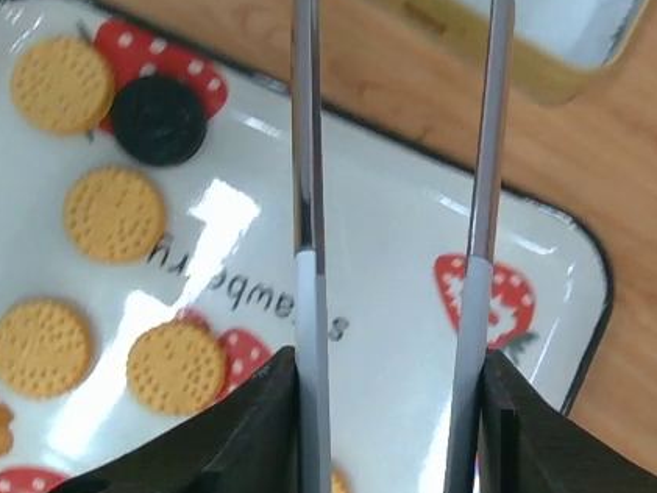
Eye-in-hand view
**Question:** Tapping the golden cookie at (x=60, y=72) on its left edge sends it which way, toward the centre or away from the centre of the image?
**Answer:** toward the centre

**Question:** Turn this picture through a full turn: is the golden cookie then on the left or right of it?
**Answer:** left

